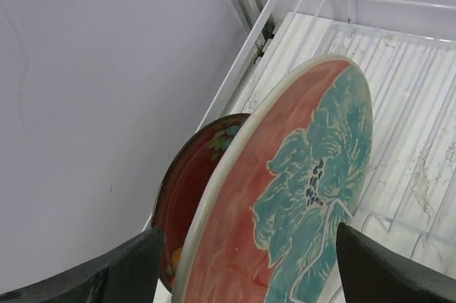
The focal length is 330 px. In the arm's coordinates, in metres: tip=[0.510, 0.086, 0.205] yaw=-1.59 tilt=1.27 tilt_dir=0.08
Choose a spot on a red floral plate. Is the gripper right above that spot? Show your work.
Red floral plate: at (258, 263)
Where the gripper would land: (248, 234)
Gap right in the image ≈ -0.012 m, after correcting for the viewing angle (in raw pixels, the point is right of the landing spot)
Gap up in the image ≈ -0.003 m
Image right, in the arm's axes = (cos(yaw), sin(yaw)) = (cos(-1.59), sin(-1.59)) = (-0.019, -1.000)
Image up, in the arm's axes = (-sin(yaw), cos(yaw)) = (1.000, -0.019)
Move = gap right · image right + gap up · image up = -0.012 · (-0.019, -1.000) + (-0.003) · (1.000, -0.019) = (-0.003, 0.012) m
Goal = tip + move = (0.510, 0.086) + (-0.003, 0.012) = (0.507, 0.098) m
Distance to move = √((-0.003)² + 0.012²) = 0.012 m
Lined up (within 0.02 m)? 0.012 < 0.02, so yes
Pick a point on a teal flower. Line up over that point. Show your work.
Teal flower: at (318, 164)
Where the gripper would land: (248, 234)
Gap right in the image ≈ 0.028 m
Gap up in the image ≈ 0.066 m
Image right, in the arm's axes = (cos(yaw), sin(yaw)) = (cos(-1.59), sin(-1.59)) = (-0.019, -1.000)
Image up, in the arm's axes = (-sin(yaw), cos(yaw)) = (1.000, -0.019)
Move = gap right · image right + gap up · image up = 0.028 · (-0.019, -1.000) + 0.066 · (1.000, -0.019) = (0.065, -0.029) m
Goal = tip + move = (0.510, 0.086) + (0.065, -0.029) = (0.575, 0.057) m
Distance to move = √(0.065² + (-0.029)²) = 0.071 m
Lined up to begin with (within 0.02 m)? 0.071 ≥ 0.02, so no
